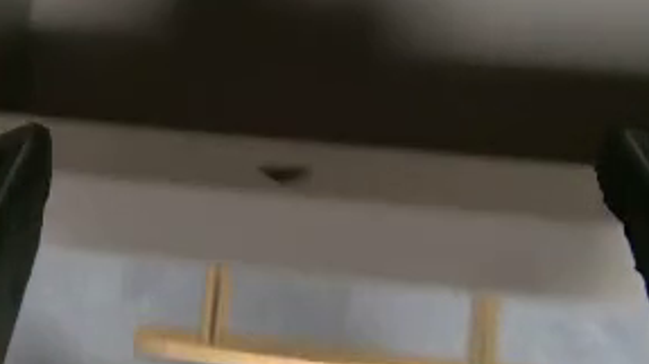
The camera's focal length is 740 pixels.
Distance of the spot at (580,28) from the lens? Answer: Approximately 345 millimetres.
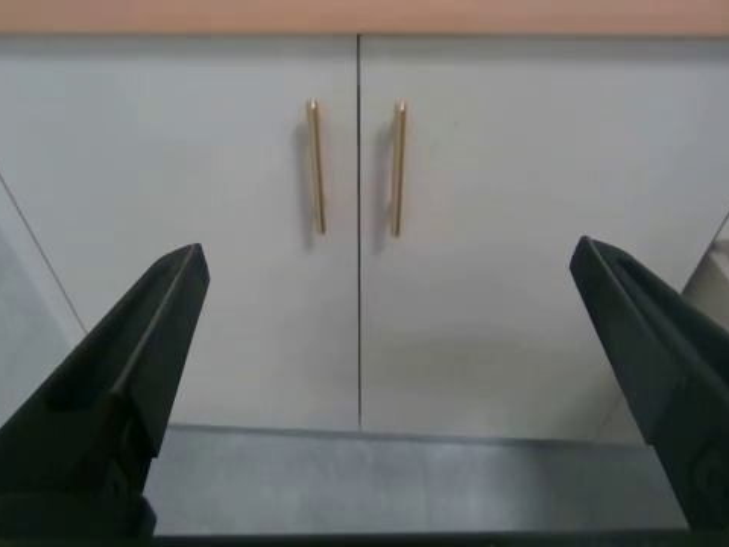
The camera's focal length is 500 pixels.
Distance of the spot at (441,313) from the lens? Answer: Approximately 623 millimetres.
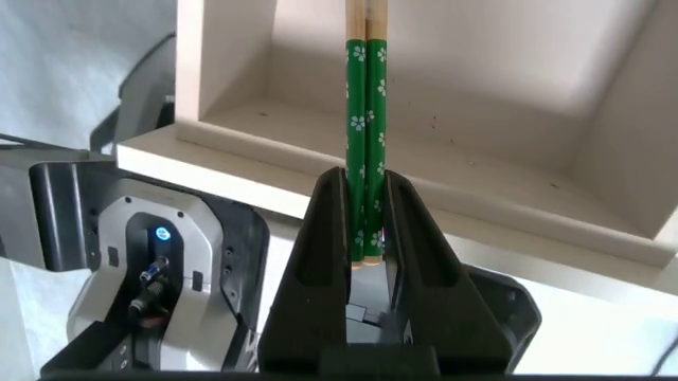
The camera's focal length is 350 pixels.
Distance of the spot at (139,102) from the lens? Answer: Approximately 548 millimetres.
